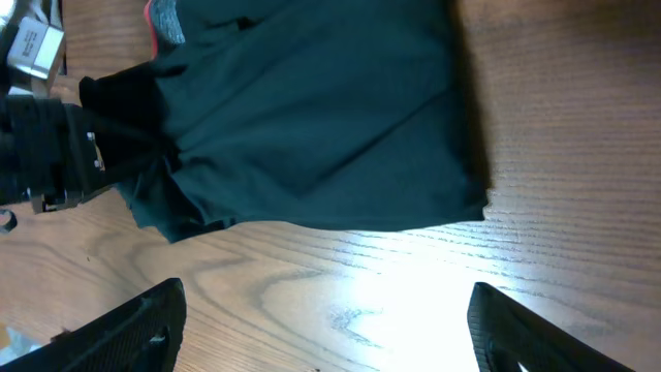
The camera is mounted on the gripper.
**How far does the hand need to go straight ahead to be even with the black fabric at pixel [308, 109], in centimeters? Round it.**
roughly 18 cm

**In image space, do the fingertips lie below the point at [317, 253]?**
yes

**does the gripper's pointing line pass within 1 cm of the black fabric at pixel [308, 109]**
no

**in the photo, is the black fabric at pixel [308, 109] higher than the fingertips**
yes

